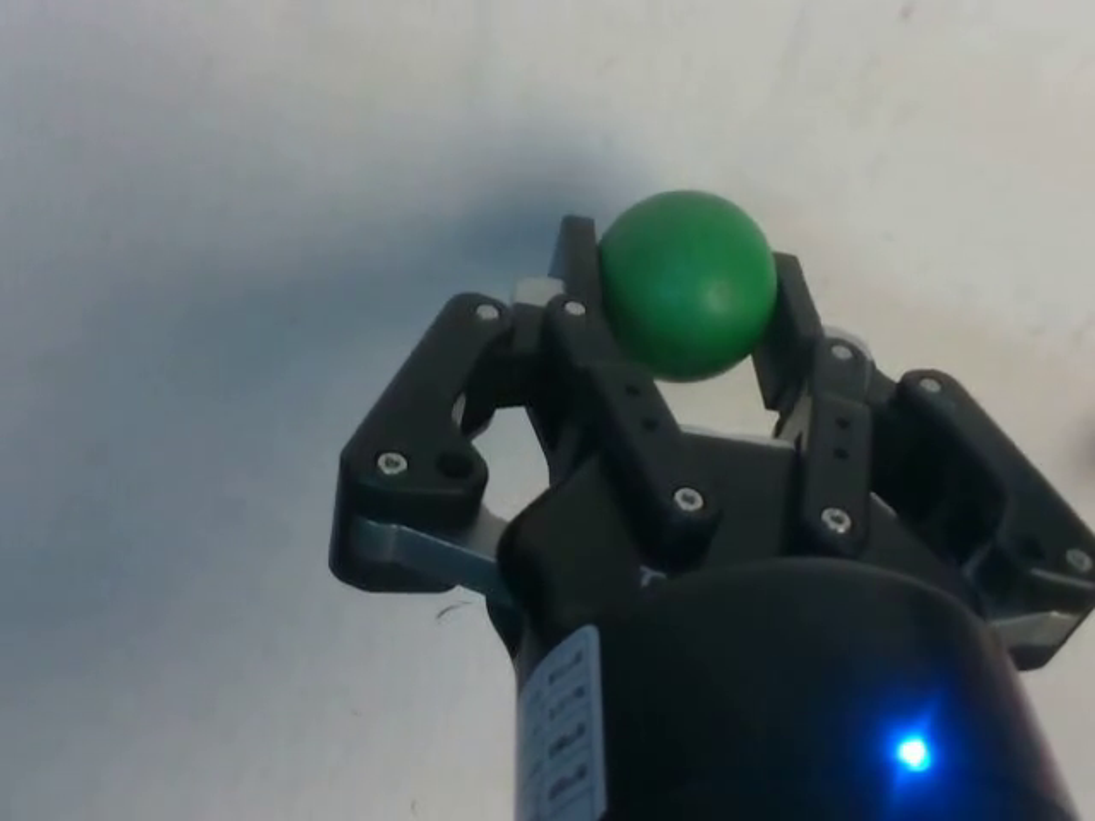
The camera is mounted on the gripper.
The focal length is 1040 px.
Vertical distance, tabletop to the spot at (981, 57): 0 millimeters
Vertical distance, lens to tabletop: 271 millimeters
